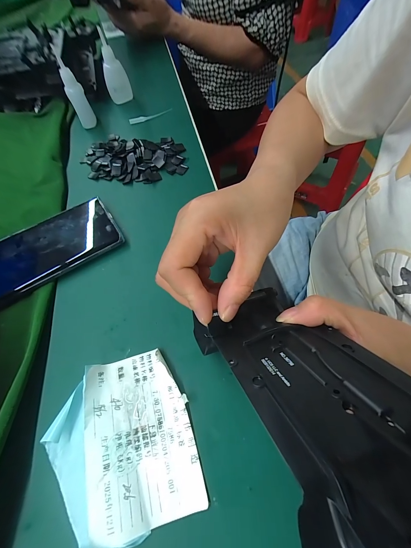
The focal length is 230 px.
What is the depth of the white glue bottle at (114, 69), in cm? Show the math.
Endpoints: (98, 25), (124, 103)
Physical size ≈ 12.2 cm
Size in pixels = sqrt((124 - 98)^2 + (103 - 25)^2) = 82 px
Depth = focal length * physical size / size in pixels = 230 * 12.2 / 82 = 34.2 cm
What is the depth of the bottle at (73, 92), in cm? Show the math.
Endpoints: (50, 43), (94, 127)
Physical size ≈ 12.7 cm
Size in pixels = sqrt((94 - 50)^2 + (127 - 43)^2) = 95 px
Depth = focal length * physical size / size in pixels = 230 * 12.7 / 95 = 30.7 cm
